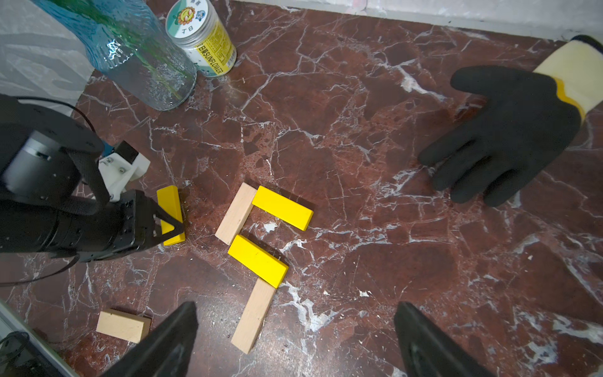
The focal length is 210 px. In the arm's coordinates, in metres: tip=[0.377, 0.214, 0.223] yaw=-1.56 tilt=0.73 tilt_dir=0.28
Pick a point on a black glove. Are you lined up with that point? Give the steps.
Black glove: at (509, 131)
Where the gripper would land, going straight down: (331, 265)
Offset right in the picture ≈ 0.222 m
Offset up in the picture ≈ 0.154 m
Picture right, in the arm's axes = (cos(yaw), sin(yaw)) = (cos(-1.56), sin(-1.56)) = (0.011, -1.000)
Picture up, in the arm's axes = (-sin(yaw), cos(yaw)) = (1.000, 0.011)
Move = offset right * picture right + offset up * picture up = 0.222 * (0.011, -1.000) + 0.154 * (1.000, 0.011) = (0.156, -0.220) m
Target = tip + move = (0.377, 0.214) + (0.156, -0.220) = (0.533, -0.006) m
Length of the move = sqrt(0.156^2 + (-0.220)^2) = 0.270 m
Lined up (within 0.02 m)? 0.270 >= 0.02, so no
